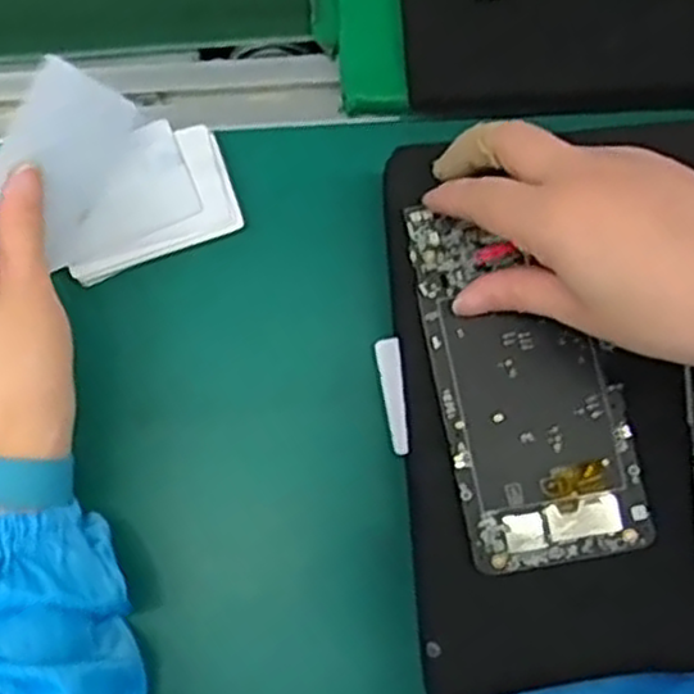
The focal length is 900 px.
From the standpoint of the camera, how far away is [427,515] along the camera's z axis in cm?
38.4

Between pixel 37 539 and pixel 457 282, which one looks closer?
pixel 37 539

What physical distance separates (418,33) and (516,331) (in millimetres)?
167

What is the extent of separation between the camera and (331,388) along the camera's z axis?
1.516 feet

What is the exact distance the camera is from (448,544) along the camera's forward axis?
0.38 meters

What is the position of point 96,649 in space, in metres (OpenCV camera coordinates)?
(-0.106, 0.128, 0.369)

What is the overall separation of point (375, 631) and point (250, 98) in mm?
281

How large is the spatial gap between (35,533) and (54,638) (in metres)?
0.04

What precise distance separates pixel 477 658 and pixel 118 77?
0.34m

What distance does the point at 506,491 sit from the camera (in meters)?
0.38

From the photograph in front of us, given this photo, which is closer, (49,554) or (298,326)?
(49,554)

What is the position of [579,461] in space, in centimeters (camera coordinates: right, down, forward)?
(9.4, 4.7, 37.6)

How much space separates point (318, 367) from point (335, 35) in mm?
170

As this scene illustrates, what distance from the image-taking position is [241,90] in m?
0.48

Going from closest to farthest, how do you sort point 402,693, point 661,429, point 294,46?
point 661,429 < point 402,693 < point 294,46

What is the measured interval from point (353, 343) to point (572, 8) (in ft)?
0.64

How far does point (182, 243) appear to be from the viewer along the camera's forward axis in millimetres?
440

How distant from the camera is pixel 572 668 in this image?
360 mm

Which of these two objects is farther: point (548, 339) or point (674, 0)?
point (674, 0)

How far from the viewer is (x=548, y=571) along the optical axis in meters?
0.37

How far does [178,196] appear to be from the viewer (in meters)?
0.44

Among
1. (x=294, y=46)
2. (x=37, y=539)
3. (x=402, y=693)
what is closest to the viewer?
(x=37, y=539)

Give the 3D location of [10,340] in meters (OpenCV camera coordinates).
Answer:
(-0.137, -0.003, 0.355)
